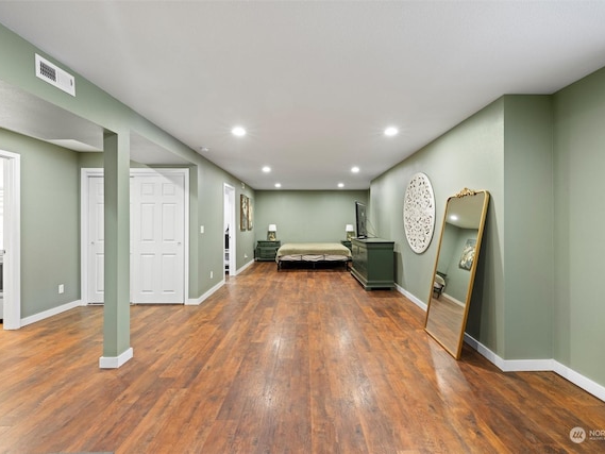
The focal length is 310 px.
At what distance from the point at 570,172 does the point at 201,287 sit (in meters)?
4.84

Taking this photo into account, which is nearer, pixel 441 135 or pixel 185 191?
pixel 441 135

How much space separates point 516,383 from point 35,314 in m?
5.43

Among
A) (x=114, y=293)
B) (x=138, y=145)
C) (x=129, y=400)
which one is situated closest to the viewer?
(x=129, y=400)

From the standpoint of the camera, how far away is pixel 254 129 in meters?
3.58

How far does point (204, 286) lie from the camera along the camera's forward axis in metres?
5.22

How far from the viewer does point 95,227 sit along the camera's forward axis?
16.0 feet

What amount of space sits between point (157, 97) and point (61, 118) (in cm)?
73

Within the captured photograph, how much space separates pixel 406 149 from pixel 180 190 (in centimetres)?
354

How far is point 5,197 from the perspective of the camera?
3812 millimetres

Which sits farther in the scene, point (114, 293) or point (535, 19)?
point (114, 293)

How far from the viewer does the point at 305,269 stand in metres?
8.48

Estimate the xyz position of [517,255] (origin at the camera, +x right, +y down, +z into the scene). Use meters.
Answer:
(1.87, 0.25, 2.65)

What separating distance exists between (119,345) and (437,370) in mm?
2811

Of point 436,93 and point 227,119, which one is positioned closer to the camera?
point 436,93

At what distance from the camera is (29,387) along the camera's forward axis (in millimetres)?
2451

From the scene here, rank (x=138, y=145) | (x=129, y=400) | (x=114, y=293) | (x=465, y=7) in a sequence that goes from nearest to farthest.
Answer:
1. (x=465, y=7)
2. (x=129, y=400)
3. (x=114, y=293)
4. (x=138, y=145)

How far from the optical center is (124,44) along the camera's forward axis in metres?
1.93

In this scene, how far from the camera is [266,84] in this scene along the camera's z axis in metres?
2.44

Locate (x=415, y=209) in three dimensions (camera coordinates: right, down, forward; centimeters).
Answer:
(176, -26, 476)

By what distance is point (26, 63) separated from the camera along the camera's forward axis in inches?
75.2

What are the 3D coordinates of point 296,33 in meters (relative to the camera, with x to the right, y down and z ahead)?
(-0.04, -1.12, 1.79)

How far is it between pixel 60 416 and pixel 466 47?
356 cm
